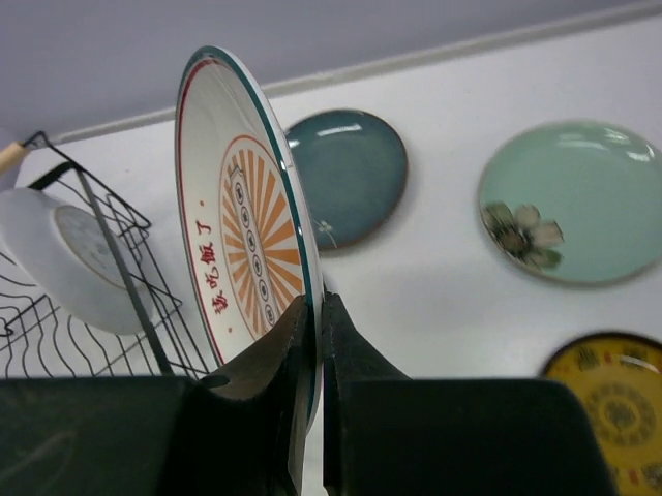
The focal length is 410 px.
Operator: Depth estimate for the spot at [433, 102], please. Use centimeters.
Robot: 56.7
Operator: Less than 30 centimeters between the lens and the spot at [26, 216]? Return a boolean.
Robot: False
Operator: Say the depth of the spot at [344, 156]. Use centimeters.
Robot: 56.0
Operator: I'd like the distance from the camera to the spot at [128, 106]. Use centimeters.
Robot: 71.1
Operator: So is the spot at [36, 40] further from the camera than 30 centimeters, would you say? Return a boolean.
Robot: True
